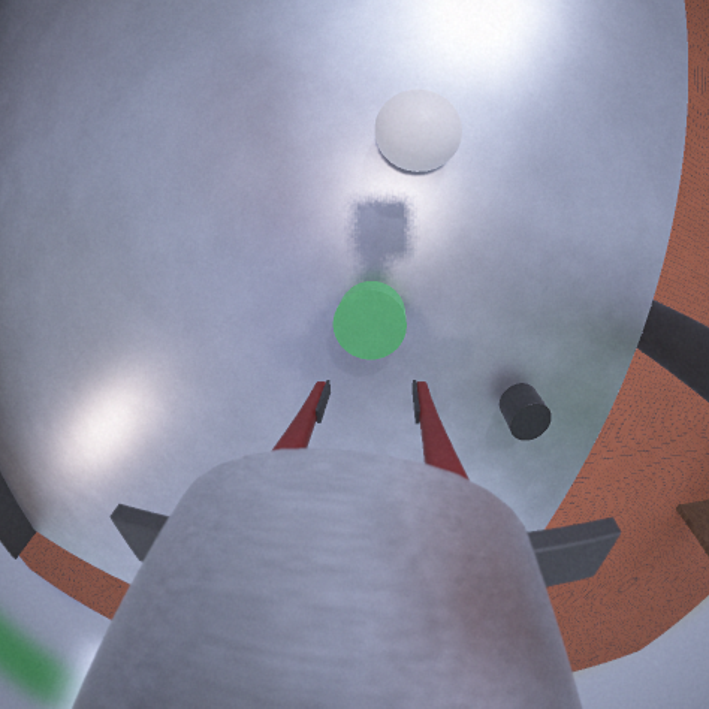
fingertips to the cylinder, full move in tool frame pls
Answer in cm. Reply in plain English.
12.1 cm to the right, 8.3 cm down and 10.8 cm forward to get there.
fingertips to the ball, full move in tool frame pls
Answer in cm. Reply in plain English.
2.4 cm to the right, 12.4 cm up and 8.3 cm forward to get there.
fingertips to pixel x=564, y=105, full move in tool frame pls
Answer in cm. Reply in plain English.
15.0 cm to the right, 17.6 cm up and 14.1 cm forward to get there.
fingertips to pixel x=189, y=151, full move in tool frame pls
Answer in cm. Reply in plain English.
16.3 cm to the left, 14.0 cm up and 14.1 cm forward to get there.
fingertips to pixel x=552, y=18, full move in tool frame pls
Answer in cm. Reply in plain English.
14.5 cm to the right, 26.5 cm up and 14.0 cm forward to get there.
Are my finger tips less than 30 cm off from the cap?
yes
